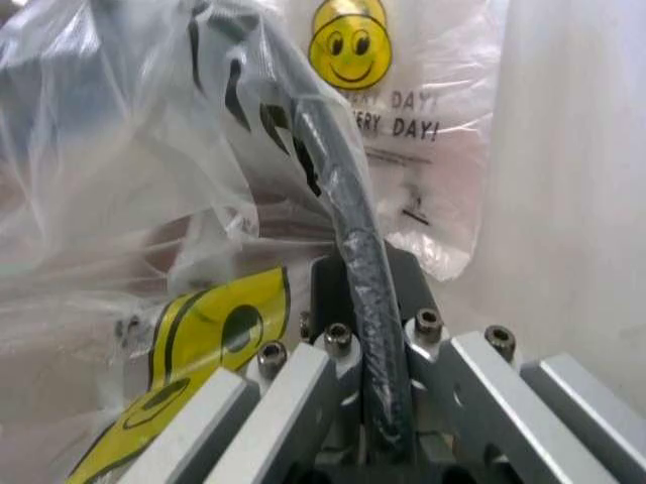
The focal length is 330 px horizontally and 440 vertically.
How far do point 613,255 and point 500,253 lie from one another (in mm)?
104

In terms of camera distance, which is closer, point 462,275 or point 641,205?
point 641,205

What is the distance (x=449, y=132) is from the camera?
32.0cm

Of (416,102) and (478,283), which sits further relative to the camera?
(478,283)

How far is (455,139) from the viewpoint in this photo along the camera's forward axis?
0.319 metres

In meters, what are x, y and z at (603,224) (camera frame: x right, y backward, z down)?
(0.291, -0.333, -0.016)

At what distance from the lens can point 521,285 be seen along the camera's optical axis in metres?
0.389

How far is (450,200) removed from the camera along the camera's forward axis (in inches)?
13.22

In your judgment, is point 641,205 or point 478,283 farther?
point 478,283

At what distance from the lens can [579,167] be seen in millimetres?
327

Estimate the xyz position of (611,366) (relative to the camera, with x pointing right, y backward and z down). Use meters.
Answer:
(0.334, -0.371, 0.104)

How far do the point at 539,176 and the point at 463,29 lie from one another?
148mm

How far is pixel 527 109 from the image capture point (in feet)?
1.089

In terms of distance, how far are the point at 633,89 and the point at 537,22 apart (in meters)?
0.094

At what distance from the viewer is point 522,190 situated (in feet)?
1.171

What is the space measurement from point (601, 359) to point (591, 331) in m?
0.030

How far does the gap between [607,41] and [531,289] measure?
20.0cm

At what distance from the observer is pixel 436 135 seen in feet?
1.081

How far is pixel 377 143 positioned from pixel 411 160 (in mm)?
46

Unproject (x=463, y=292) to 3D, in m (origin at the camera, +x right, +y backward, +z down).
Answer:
(0.187, -0.424, 0.047)

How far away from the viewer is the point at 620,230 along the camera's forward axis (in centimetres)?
32.8
